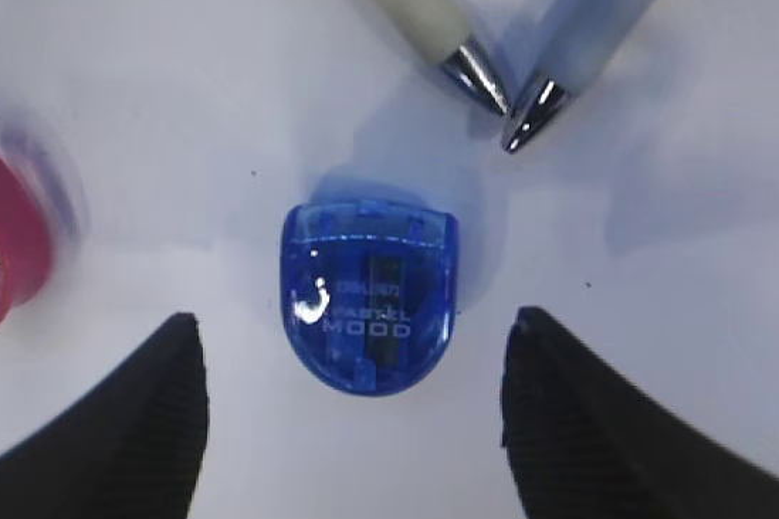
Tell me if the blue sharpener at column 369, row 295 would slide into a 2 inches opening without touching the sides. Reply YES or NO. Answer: YES
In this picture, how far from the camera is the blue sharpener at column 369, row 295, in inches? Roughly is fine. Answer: 5
